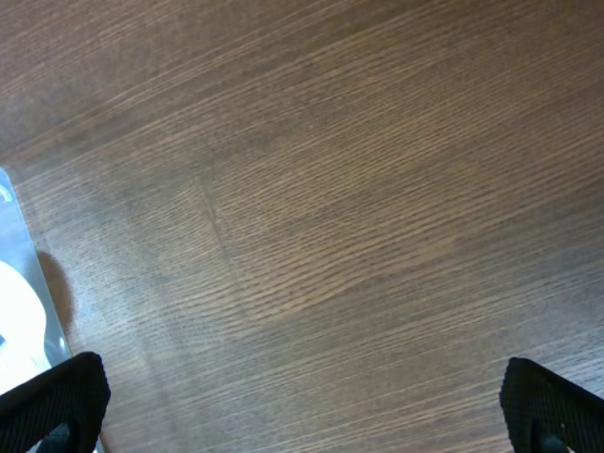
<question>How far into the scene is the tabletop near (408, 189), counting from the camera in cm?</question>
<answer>24.0 centimeters</answer>
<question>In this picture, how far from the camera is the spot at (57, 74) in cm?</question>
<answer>27.3 centimeters</answer>
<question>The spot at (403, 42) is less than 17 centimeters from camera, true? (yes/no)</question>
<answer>no</answer>
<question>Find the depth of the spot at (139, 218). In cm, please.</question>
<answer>26.3 centimeters</answer>
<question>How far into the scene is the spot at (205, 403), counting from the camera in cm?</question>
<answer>25.4 centimeters</answer>
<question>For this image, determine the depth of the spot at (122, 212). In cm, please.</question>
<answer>26.4 centimeters</answer>
